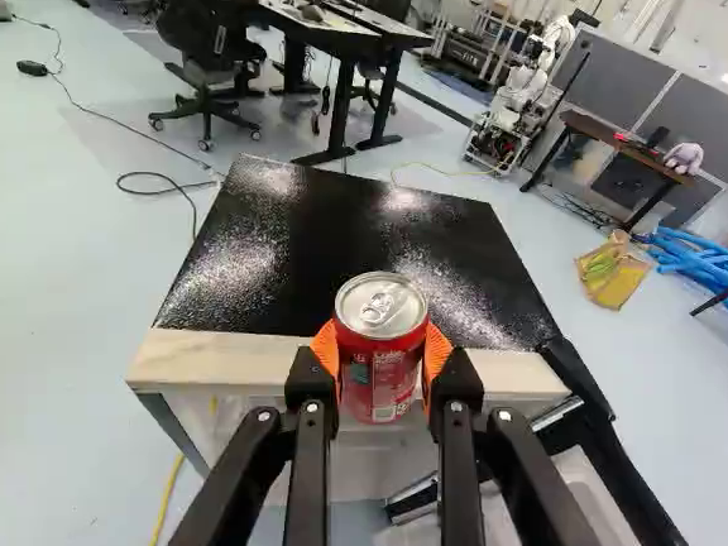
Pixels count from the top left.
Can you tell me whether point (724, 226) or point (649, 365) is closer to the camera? Point (649, 365)
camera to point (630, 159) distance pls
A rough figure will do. 2.5 metres
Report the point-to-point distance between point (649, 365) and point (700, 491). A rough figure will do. 0.6 metres
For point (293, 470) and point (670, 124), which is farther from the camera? Point (670, 124)
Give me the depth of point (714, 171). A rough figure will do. 2.2 metres
